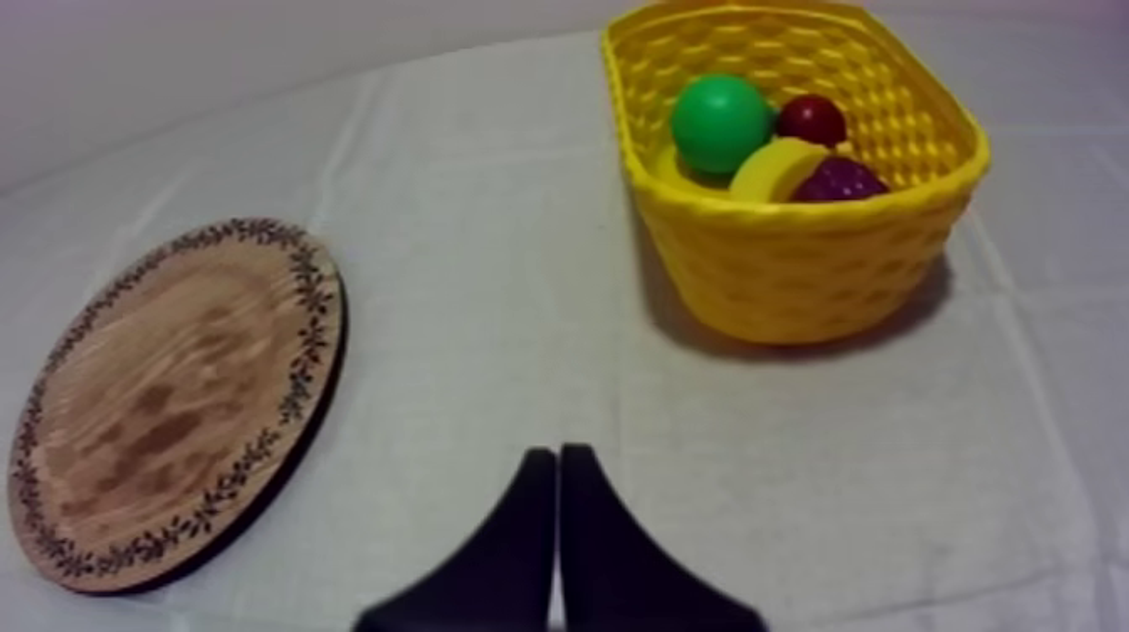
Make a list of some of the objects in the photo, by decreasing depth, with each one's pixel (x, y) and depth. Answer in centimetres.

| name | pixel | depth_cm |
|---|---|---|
| red ball | [815, 118] | 38.2 |
| green ball | [716, 121] | 37.9 |
| round wooden board | [183, 389] | 36.6 |
| yellow toy banana | [775, 170] | 35.7 |
| purple toy grapes | [839, 177] | 32.7 |
| yellow basket | [778, 274] | 26.9 |

